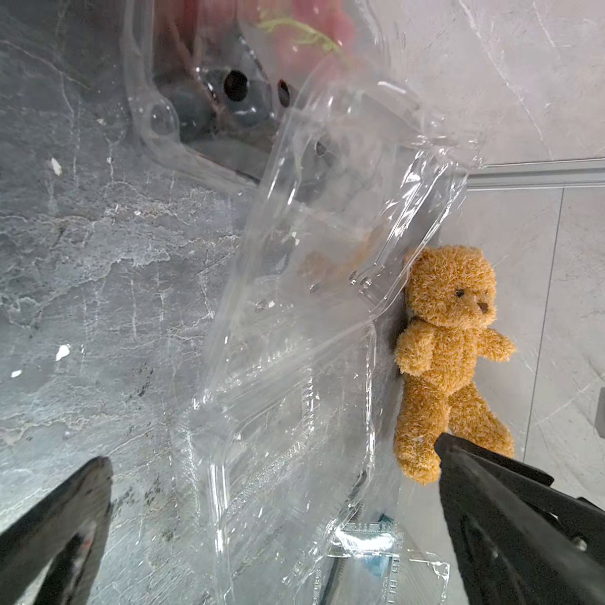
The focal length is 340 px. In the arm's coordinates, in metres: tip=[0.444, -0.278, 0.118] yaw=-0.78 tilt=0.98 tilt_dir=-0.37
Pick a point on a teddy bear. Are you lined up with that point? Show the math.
Teddy bear: at (449, 291)
Going straight down, the gripper lands at: (100, 390)
Offset right in the picture ~ 0.426 m
Offset up in the picture ~ 0.001 m
Picture right, in the arm's axes = (cos(yaw), sin(yaw)) = (cos(-0.78), sin(-0.78)) = (0.711, -0.703)
Picture up, in the arm's axes = (-sin(yaw), cos(yaw)) = (0.703, 0.711)
Move = offset right * picture right + offset up * picture up = 0.426 * (0.711, -0.703) + 0.001 * (0.703, 0.711) = (0.304, -0.299) m
Goal = tip + move = (0.444, -0.278) + (0.304, -0.299) = (0.748, -0.577) m
Length of the move = sqrt(0.304**2 + (-0.299)**2) = 0.426 m
Lined up (within 0.02 m)? 0.426 >= 0.02, so no
